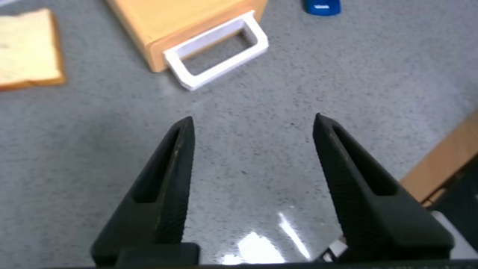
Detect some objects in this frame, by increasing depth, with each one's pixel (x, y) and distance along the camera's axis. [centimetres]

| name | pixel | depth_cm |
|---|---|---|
| wooden box with white handle | [166, 32] | 29.5 |
| bread slice | [30, 55] | 31.6 |

